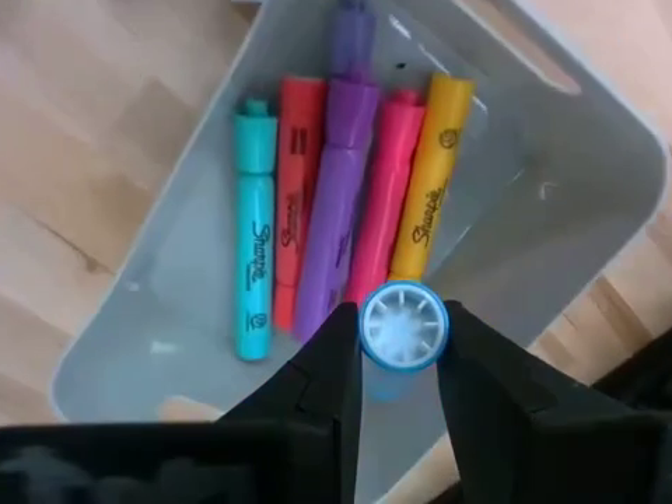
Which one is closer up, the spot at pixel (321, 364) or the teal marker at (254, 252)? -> The spot at pixel (321, 364)
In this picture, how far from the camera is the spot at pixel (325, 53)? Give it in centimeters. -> 18.7 centimetres
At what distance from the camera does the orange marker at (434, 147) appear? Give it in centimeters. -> 18.8 centimetres
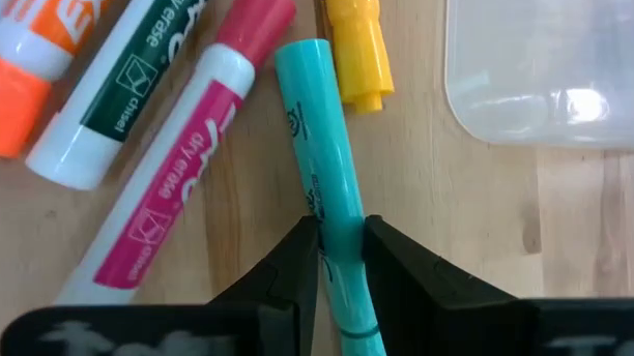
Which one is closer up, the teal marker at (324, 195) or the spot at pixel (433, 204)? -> The teal marker at (324, 195)
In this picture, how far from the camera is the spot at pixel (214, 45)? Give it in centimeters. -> 9.3 centimetres
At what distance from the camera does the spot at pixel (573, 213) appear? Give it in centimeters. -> 13.4 centimetres
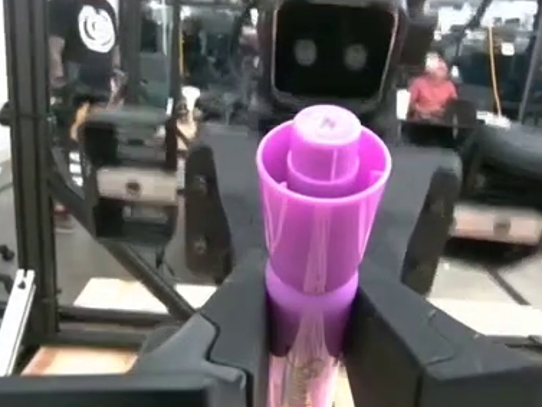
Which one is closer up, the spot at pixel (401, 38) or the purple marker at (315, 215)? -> The purple marker at (315, 215)
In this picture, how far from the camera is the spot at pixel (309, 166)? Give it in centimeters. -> 6.4 centimetres
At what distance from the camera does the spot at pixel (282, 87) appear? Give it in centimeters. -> 17.5 centimetres
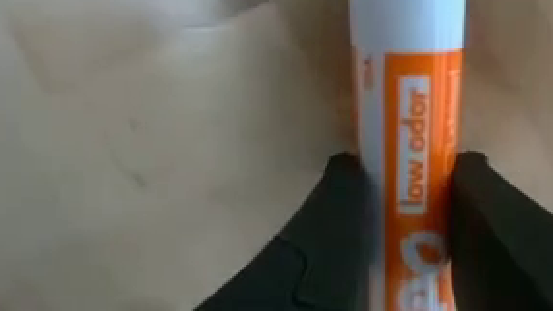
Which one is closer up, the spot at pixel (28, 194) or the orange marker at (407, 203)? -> The orange marker at (407, 203)
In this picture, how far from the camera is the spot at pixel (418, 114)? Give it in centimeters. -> 9.1 centimetres
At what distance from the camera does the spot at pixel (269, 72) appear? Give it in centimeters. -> 11.5 centimetres
